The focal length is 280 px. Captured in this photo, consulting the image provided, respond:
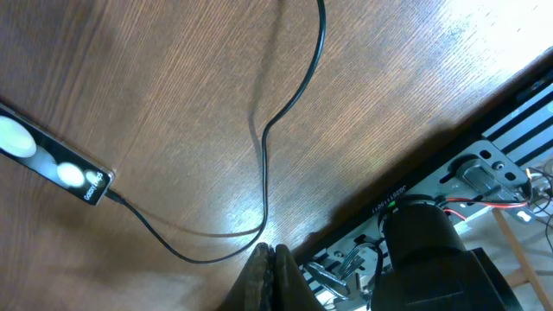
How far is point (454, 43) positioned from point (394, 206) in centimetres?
15.5

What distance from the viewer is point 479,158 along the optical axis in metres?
0.239

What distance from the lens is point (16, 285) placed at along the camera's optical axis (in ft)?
1.749

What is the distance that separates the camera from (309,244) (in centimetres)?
36.5

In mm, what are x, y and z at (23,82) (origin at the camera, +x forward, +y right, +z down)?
(294, -265, -77)

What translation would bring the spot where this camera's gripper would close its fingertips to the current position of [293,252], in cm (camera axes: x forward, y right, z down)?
(28.3, 2.6, 9.7)

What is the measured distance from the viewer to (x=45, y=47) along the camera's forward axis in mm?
270

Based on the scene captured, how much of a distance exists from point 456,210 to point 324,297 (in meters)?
0.230

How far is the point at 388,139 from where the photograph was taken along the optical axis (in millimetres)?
273

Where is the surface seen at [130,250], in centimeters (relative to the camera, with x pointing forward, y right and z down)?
(42.5, -21.8, 14.7)

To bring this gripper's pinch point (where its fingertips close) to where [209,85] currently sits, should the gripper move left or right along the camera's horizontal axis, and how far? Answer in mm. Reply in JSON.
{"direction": "left", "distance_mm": 62}

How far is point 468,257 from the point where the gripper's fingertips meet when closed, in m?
0.166

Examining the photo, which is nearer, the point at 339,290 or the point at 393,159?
the point at 393,159

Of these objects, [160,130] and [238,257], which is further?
[238,257]

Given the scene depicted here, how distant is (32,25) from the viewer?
26.0 cm

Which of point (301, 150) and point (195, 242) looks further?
point (195, 242)

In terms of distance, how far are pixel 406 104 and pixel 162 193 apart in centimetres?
29.4

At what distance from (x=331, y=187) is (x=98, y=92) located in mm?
267

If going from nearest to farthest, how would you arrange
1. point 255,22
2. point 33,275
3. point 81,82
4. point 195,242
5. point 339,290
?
point 255,22 < point 81,82 < point 339,290 < point 195,242 < point 33,275

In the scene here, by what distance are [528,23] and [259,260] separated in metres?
0.268

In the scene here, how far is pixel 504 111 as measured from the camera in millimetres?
234

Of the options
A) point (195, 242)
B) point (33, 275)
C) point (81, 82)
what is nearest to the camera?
point (81, 82)

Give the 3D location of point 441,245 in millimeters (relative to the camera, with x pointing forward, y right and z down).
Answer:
(221, 133, 72)

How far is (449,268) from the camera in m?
0.187

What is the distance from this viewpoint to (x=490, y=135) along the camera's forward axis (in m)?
0.237

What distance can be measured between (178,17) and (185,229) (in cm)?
26.4

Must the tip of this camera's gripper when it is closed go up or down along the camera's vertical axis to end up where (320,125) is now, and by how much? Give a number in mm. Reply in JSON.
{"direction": "up", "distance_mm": 63}
